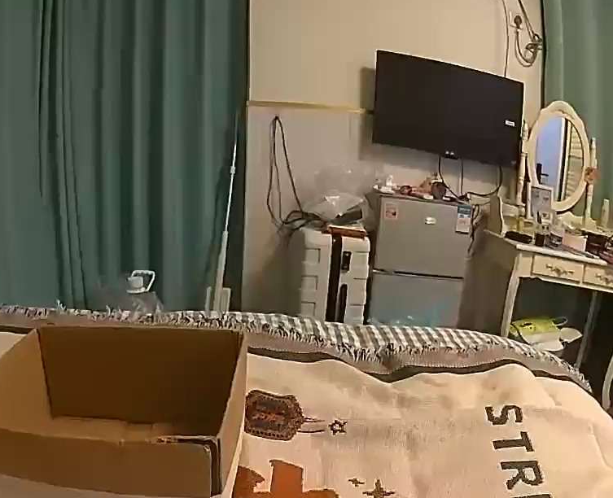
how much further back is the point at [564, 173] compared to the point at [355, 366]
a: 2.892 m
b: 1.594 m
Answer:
b
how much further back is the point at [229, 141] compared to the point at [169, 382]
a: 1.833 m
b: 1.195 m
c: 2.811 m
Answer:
a
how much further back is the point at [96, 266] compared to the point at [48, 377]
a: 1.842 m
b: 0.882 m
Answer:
a
